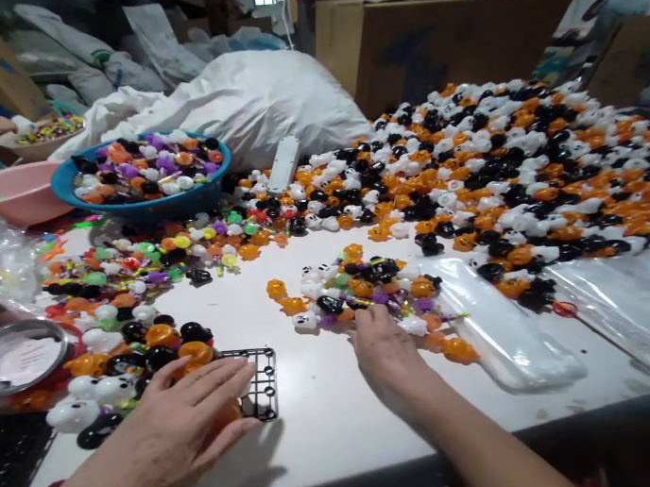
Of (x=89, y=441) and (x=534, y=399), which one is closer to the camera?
(x=89, y=441)

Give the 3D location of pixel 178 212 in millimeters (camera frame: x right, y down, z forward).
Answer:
(-310, -83, 624)

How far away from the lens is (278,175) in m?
0.798

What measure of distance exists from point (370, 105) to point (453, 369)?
109.0 cm

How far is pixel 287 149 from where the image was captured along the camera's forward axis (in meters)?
0.816

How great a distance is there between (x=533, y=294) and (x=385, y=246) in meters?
0.282

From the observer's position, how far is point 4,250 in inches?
22.12

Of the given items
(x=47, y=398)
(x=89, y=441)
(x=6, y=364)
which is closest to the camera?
(x=89, y=441)

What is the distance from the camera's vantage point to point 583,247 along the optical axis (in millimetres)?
604

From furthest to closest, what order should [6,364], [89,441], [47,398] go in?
[6,364]
[47,398]
[89,441]

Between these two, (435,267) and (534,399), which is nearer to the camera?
(534,399)

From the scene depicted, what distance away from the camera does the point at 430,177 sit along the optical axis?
776 millimetres

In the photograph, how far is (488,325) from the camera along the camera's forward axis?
0.457 meters

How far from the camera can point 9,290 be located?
48.6 centimetres

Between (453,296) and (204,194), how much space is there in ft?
1.867

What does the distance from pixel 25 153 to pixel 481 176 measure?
1463 mm

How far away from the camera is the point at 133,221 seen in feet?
2.140

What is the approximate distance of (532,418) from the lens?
351mm

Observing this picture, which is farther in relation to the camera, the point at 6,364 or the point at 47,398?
the point at 6,364

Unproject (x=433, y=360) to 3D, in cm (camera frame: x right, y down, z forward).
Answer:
(15.9, 23.0, 42.5)

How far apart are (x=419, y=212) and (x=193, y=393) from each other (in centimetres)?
65.9

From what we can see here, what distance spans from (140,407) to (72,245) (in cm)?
68.0

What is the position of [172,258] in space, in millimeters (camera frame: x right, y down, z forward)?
(-304, 40, 571)
